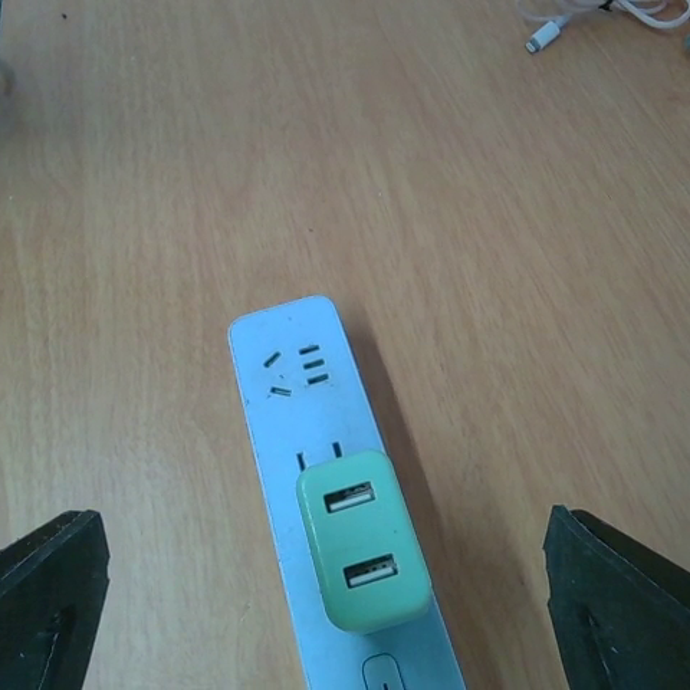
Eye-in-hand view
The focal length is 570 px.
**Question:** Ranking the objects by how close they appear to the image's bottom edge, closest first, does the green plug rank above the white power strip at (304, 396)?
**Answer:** Yes.

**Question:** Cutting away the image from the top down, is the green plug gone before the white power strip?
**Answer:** No.

